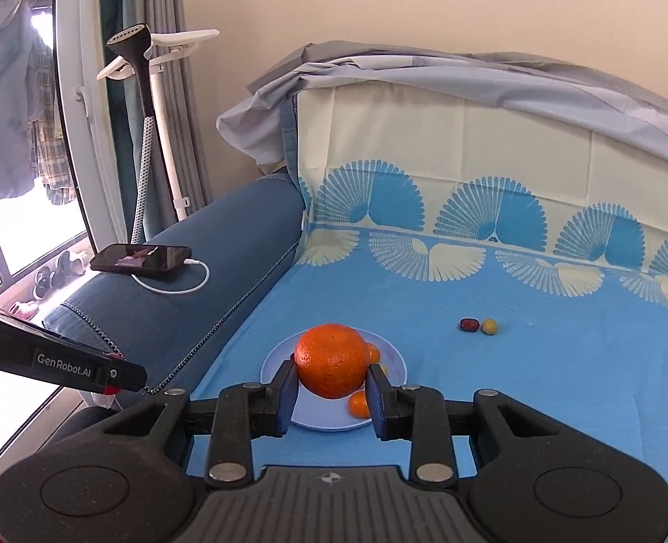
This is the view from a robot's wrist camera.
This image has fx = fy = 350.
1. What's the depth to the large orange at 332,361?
12.4 centimeters.
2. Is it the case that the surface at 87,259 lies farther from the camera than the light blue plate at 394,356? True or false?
True.
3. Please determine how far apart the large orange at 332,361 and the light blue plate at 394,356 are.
38.3 centimeters.
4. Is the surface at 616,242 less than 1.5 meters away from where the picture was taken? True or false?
True.
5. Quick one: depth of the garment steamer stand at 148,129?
78.1 centimeters.
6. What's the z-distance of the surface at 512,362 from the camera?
47.7 centimeters.
